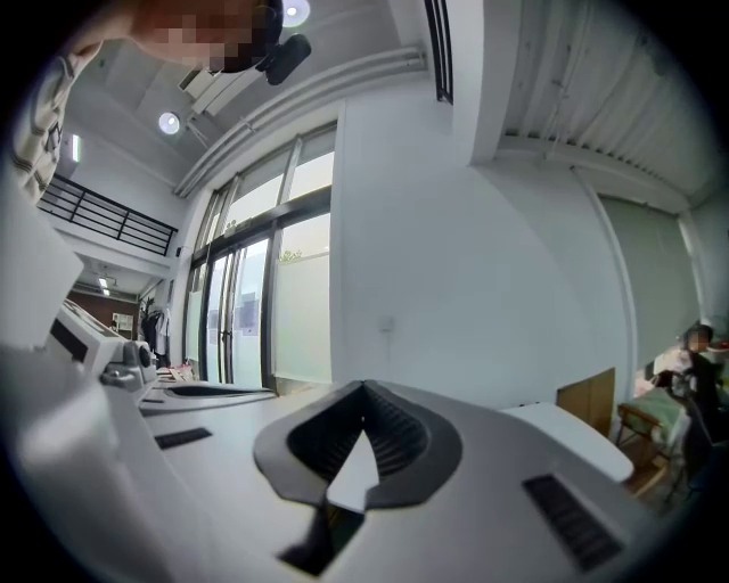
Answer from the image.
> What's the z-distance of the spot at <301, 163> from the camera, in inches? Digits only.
81.9
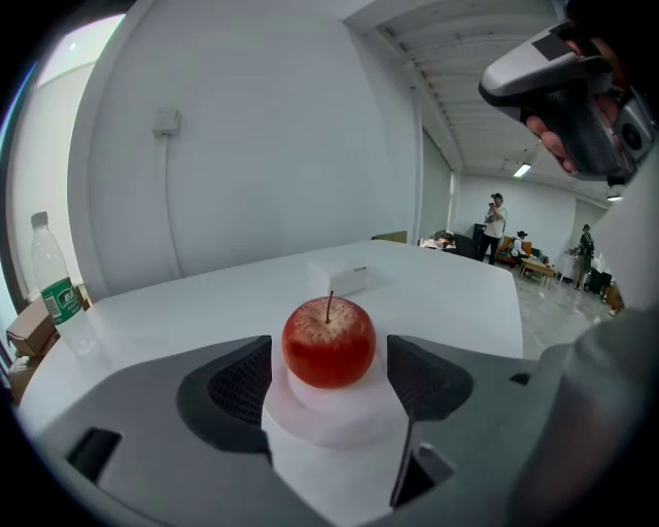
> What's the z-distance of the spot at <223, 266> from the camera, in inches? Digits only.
19.4
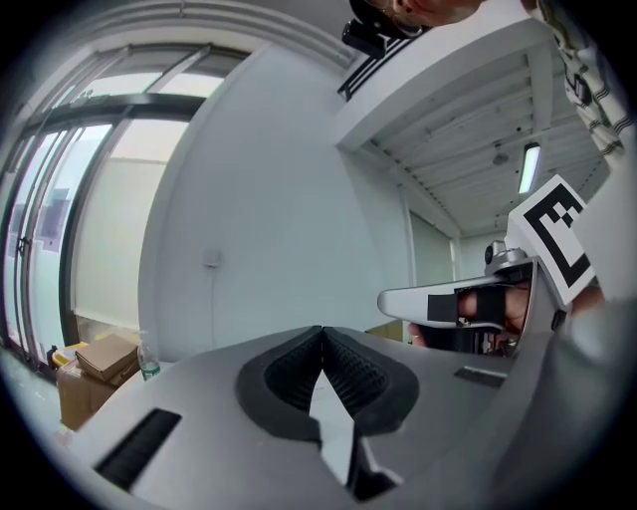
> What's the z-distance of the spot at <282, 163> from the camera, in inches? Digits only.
35.4
